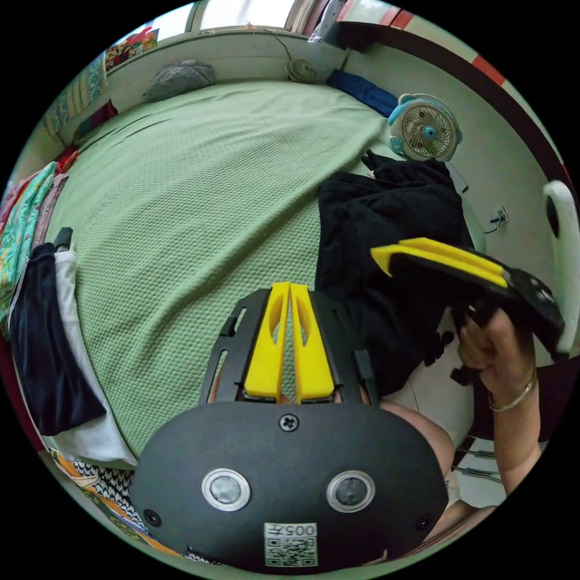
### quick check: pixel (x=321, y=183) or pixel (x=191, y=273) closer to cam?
pixel (x=191, y=273)

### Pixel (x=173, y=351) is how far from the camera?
18.4 cm

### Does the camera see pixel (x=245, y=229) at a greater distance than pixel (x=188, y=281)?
yes

